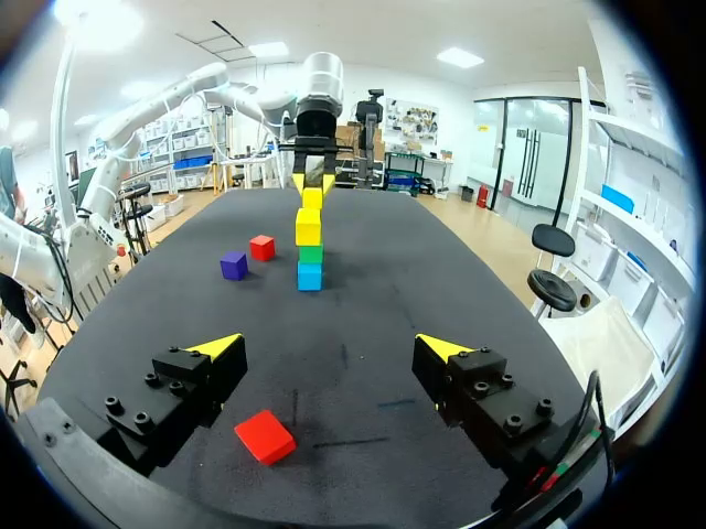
The spot at pixel (x=513, y=182) is at a depth of 3.30 meters.
The spot at pixel (x=513, y=182) and the spot at pixel (x=238, y=161) are 4.51 meters apart.
Of the spot at pixel (x=440, y=196) and the spot at pixel (x=238, y=161), the more distant from the viewpoint is the spot at pixel (x=440, y=196).
The photo places the spot at pixel (x=502, y=130) at a depth of 3.26 meters.
Compared with the spot at pixel (x=372, y=144), the spot at pixel (x=409, y=81) is farther from the lens by 1.09 meters.
The segment joining the spot at pixel (x=502, y=130) and the spot at pixel (x=440, y=196) has a length of 2.04 meters.
The estimated depth of the spot at pixel (x=392, y=105) from the camera is 3.92 meters.
